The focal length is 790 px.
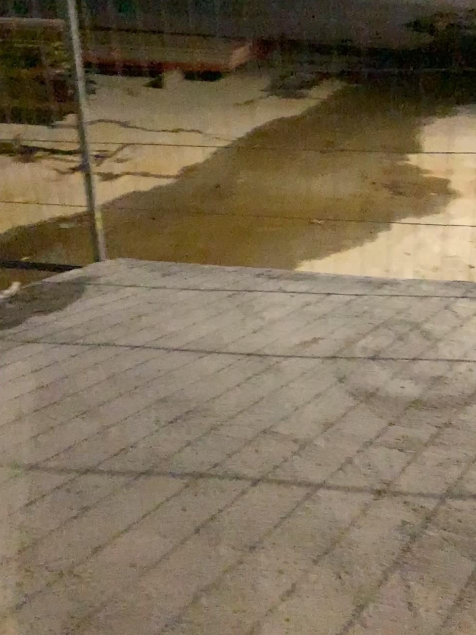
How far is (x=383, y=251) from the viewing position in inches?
149

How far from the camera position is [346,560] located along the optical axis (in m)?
1.81

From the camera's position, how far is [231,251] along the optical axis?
13.0ft

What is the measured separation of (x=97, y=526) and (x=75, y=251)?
2095 mm

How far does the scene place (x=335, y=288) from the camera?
3.01 meters

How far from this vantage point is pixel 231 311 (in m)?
2.94

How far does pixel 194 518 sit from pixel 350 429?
0.52 meters

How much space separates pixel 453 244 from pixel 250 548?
2334 mm

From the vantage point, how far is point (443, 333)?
2.63 metres

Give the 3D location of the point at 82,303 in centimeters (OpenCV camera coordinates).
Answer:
(-60, -6, 312)

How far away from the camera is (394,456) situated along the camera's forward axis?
2.11 metres

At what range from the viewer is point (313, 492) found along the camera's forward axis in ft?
6.63

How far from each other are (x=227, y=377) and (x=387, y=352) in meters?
0.53

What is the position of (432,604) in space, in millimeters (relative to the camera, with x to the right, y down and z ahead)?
(410, 605, 1667)

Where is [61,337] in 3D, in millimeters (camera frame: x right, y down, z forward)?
(-641, 70, 2899)

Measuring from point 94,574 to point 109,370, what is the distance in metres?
0.90

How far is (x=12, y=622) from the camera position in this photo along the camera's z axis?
177 centimetres
